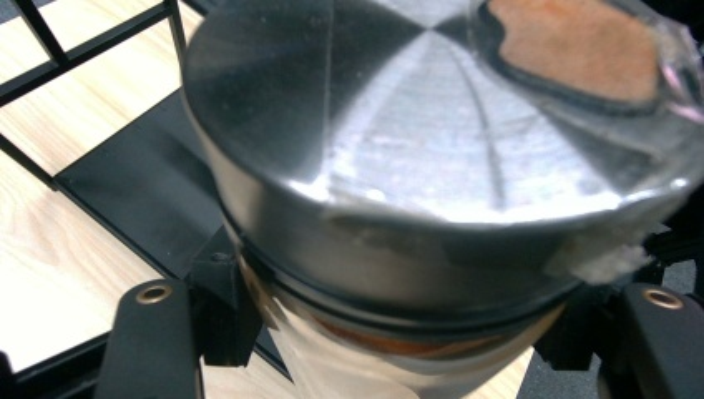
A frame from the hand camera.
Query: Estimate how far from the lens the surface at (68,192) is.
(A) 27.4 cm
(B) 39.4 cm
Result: (B)
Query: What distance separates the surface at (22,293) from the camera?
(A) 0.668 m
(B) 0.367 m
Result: (B)
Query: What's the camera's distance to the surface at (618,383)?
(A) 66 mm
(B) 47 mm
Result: (A)
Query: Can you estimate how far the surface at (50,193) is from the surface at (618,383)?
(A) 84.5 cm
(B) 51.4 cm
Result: (B)
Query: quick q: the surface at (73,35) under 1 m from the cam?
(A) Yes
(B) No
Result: (A)
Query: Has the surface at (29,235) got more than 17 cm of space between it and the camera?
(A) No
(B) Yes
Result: (B)
